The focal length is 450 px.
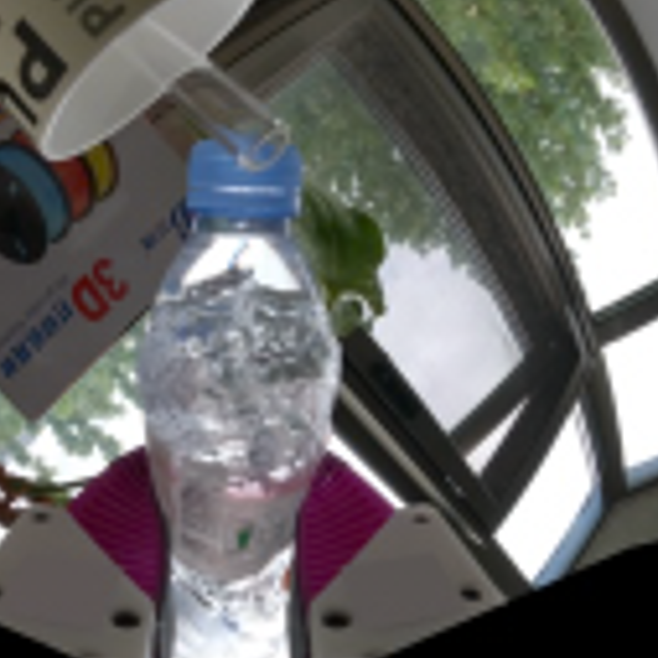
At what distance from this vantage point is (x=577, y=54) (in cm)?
76.6

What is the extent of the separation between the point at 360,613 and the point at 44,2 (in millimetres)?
147

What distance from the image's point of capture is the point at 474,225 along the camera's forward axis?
2.961 feet

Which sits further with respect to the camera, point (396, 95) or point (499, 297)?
point (499, 297)

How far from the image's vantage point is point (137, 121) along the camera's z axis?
0.273 meters

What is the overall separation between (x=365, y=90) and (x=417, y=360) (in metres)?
0.504

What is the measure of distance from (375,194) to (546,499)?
121.8 centimetres

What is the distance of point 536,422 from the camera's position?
3.475ft

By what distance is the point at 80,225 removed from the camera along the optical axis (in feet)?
0.847

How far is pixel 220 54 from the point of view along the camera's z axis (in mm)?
532

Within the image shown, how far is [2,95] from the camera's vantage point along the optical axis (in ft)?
0.275

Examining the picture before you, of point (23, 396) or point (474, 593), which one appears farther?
point (23, 396)

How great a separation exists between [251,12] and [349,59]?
0.692ft

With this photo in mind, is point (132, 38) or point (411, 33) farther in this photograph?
point (411, 33)

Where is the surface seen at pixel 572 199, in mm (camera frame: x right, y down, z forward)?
(613, -281, 955)

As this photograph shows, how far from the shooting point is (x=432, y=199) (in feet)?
2.734

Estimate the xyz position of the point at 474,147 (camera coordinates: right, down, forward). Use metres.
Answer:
(0.302, -0.340, 0.815)

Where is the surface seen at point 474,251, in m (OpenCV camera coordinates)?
(0.307, -0.150, 0.902)

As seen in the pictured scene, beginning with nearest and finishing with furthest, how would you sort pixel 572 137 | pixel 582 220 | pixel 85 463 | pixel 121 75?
pixel 121 75, pixel 85 463, pixel 572 137, pixel 582 220

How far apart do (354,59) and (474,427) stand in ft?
2.630

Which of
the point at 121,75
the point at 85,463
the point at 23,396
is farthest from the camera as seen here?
the point at 85,463

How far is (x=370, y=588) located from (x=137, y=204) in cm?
27.6

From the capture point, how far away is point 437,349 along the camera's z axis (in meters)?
0.878
